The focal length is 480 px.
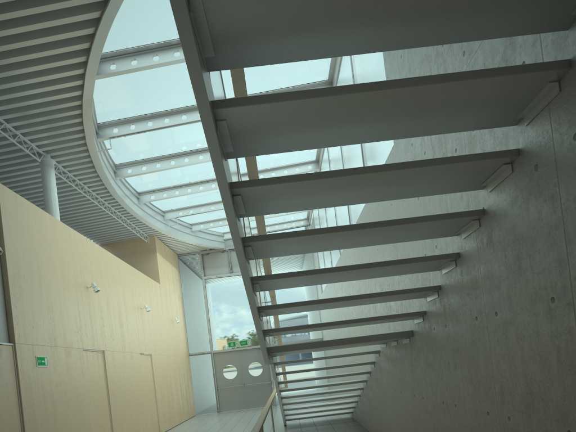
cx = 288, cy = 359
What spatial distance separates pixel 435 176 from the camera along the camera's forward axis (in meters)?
2.64

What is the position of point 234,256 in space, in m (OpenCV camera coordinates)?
(-1.89, -3.60, 16.83)

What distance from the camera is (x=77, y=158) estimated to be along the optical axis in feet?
27.3

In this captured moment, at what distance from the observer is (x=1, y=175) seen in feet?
27.3

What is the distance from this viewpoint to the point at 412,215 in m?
4.47

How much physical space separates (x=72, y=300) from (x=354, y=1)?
721 centimetres

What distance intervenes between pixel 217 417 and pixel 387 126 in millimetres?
13354

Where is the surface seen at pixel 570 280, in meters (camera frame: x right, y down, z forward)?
(1.29, -0.36, 2.18)

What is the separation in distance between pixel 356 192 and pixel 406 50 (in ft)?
7.30

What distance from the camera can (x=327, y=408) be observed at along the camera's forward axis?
34.0 feet

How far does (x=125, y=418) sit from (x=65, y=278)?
3.20 meters

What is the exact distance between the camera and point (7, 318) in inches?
237

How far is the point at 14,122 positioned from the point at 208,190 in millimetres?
5344

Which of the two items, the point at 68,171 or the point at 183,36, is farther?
the point at 68,171

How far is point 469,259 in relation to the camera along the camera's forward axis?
3.27 metres

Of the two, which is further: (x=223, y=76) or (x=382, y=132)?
(x=223, y=76)

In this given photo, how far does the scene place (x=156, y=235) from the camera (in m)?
13.9

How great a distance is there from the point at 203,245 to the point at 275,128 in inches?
554

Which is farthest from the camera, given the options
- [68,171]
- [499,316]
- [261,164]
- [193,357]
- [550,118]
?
[193,357]

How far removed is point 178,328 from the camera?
610 inches

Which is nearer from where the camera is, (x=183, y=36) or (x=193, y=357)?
(x=183, y=36)

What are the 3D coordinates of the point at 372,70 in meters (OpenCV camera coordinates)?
(0.97, -3.30, 5.46)

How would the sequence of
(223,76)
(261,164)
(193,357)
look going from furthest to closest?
1. (193,357)
2. (261,164)
3. (223,76)
